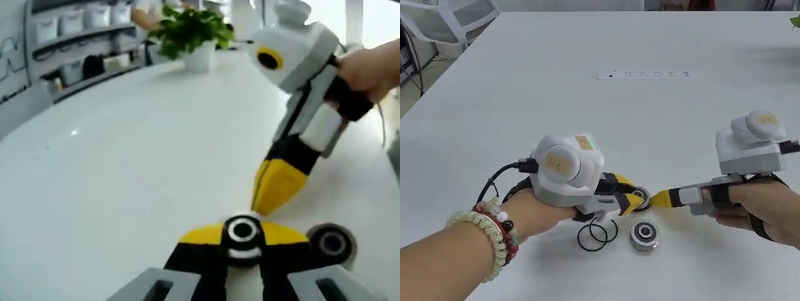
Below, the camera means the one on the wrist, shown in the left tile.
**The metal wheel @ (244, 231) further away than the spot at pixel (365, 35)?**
No

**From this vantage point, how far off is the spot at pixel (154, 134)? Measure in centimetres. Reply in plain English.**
The spot at pixel (154, 134) appears at a camera distance of 30.3 centimetres.

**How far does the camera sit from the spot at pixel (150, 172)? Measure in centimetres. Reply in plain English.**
From the lens, the spot at pixel (150, 172) is about 22.2 centimetres away.

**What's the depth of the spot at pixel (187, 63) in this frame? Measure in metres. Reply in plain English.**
The spot at pixel (187, 63) lies at roughly 0.750 metres from the camera.

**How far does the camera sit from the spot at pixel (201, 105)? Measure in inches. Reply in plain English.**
Along the camera's viewing axis, the spot at pixel (201, 105) is 15.4 inches out.

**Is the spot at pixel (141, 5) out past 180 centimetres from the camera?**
No

